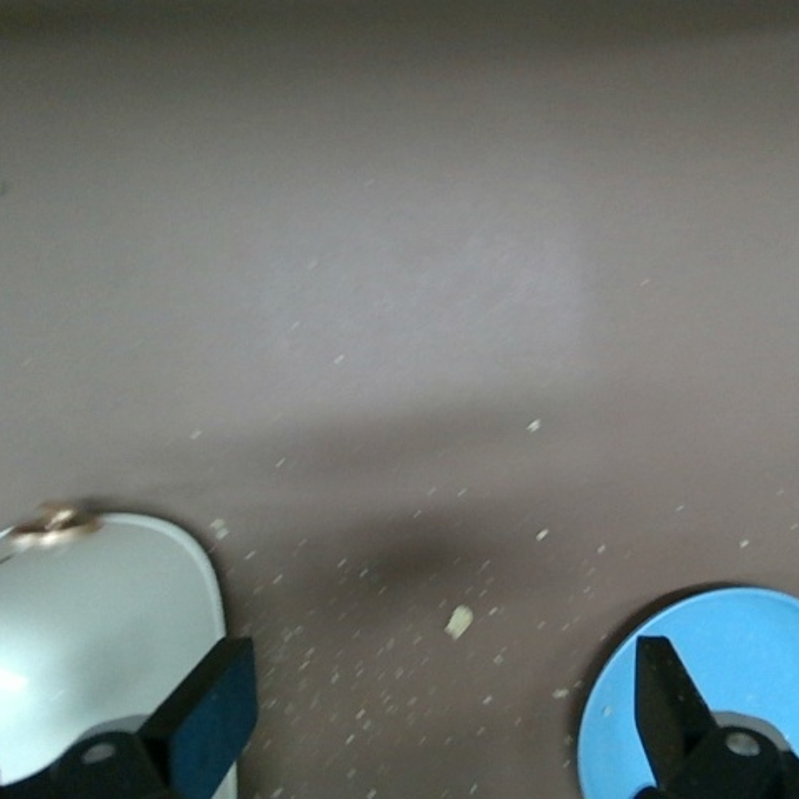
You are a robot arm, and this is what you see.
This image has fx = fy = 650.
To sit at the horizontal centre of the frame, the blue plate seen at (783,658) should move left.
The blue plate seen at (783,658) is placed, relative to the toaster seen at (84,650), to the right in this shot.
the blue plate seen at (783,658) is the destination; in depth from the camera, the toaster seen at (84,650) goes farther
